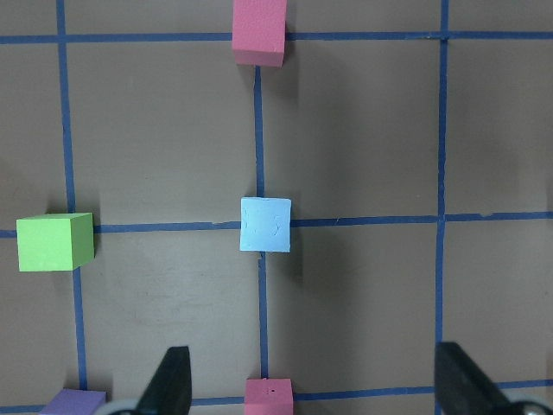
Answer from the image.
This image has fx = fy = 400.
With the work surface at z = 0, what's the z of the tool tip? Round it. About 37 centimetres.
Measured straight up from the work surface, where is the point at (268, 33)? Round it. About 5 centimetres.
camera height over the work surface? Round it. About 52 centimetres.
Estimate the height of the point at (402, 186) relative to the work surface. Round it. About 0 centimetres.
